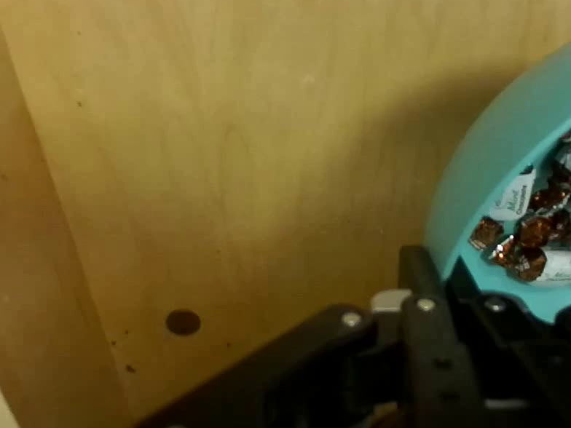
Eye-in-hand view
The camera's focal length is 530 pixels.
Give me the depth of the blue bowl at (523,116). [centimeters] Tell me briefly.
Looks like 13.7 cm.
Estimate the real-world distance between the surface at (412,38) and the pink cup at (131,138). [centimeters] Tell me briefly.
I can't see the pink cup here.
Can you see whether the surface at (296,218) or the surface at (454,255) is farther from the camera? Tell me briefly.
The surface at (296,218), I'd say.
